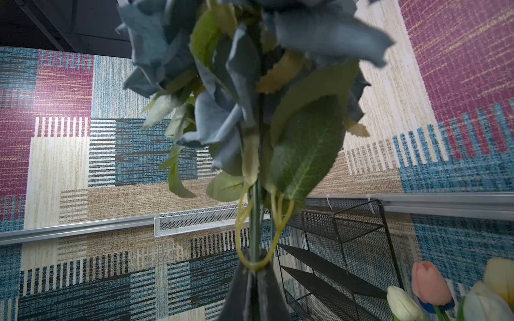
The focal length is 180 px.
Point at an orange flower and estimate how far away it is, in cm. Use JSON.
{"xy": [431, 289], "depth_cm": 20.9}
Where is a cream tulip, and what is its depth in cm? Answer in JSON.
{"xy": [405, 309], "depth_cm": 23.1}
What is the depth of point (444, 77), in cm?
29.2
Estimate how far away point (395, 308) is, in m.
0.239
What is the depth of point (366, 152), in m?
0.432
